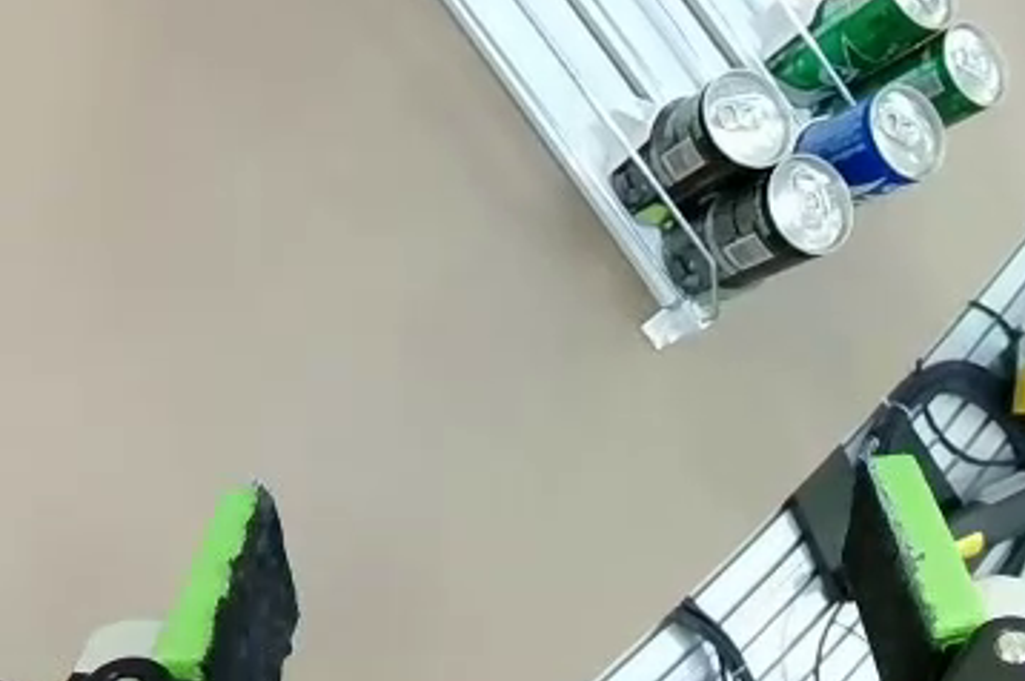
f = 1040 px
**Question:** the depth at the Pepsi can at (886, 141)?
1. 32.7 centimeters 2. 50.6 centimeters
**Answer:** 2.

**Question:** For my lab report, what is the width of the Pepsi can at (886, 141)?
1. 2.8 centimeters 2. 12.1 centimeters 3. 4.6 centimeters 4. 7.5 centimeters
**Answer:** 3.

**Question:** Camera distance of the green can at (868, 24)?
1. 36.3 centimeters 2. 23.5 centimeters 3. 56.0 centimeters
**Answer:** 3.

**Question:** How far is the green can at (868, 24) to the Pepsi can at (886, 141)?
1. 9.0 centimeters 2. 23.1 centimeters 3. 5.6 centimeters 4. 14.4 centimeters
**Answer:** 1.

